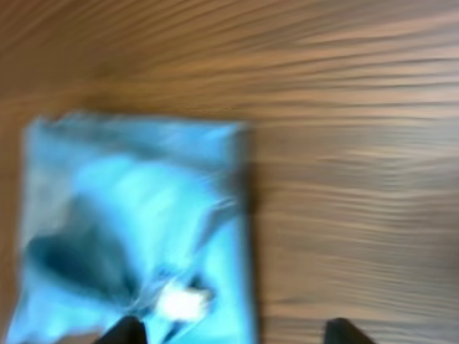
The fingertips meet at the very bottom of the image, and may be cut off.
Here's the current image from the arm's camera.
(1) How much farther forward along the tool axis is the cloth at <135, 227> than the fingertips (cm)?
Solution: roughly 18.6 cm
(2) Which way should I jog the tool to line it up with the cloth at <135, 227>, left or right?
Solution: left
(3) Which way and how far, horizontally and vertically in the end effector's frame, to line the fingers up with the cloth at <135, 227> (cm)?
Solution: 7.3 cm left, 7.7 cm down
